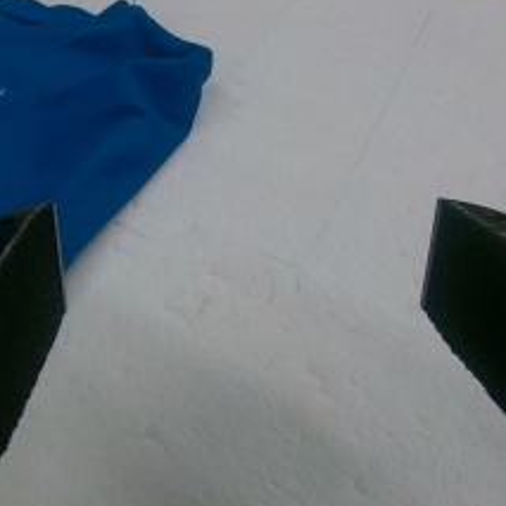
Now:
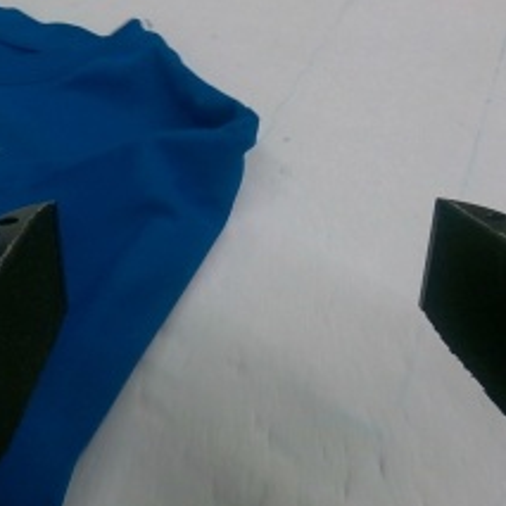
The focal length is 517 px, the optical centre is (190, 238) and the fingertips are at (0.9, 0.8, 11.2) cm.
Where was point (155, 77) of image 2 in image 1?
[135, 33]
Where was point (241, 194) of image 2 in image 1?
[199, 115]
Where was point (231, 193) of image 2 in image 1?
[191, 111]
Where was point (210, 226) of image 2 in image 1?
[172, 131]
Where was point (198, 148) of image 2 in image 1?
[163, 71]
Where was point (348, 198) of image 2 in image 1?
[287, 121]
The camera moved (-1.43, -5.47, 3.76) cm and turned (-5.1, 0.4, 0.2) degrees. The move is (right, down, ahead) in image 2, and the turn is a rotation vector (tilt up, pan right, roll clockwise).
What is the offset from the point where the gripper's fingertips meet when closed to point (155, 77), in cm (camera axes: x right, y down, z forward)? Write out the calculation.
In image 1: (135, 33)
Lens distortion: small
With the camera's turn undone = (135, 33) rotated by (5.1, -0.4, -0.2) degrees = (128, -22)
Shift in y = -22 - 77 = -99 px
Pixels from centre = -22 - 238 = -260 px
Depth = (focal length * move down - pixels from centre * move ahead) / shift = (517 * (-5.47) - (-260) * 3.76) / (-99) = (-2827.99 - (-977.6)) / (-99) = -1850.39 / (-99) = 18.7 cm
Right of the camera = (x - centre x) * depth / focal length = (155 - 190) * 18.7 / 517 = -1.3 cm
Down from the camera = (y - centre y) * depth / focal length = (77 - 238) * 18.7 / 517 = -5.8 cm
Offset = (right, down, depth) - fingertips = (-1.3, -5.8, 18.7) - (0.9, 0.8, 11.2) = (-2.2, -6.6, 7.5) cm
Between the fingers? no
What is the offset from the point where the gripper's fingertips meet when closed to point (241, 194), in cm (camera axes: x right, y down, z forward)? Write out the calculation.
In image 1: (199, 115)
Lens distortion: small
With the camera's turn undone = (199, 115) rotated by (5.1, -0.4, -0.2) degrees = (195, 65)
Shift in y = 65 - 194 = -129 px
Pixels from centre = 65 - 238 = -173 px
Depth = (focal length * move down - pixels from centre * move ahead) / shift = (517 * (-5.47) - (-173) * 3.76) / (-129) = (-2827.99 - (-650.48)) / (-129) = -2177.51 / (-129) = 16.9 cm
Right of the camera = (x - centre x) * depth / focal length = (241 - 190) * 16.9 / 517 = 1.7 cm
Down from the camera = (y - centre y) * depth / focal length = (194 - 238) * 16.9 / 517 = -1.4 cm
Offset = (right, down, depth) - fingertips = (1.7, -1.4, 16.9) - (0.9, 0.8, 11.2) = (0.8, -2.2, 5.7) cm
Between the fingers? no
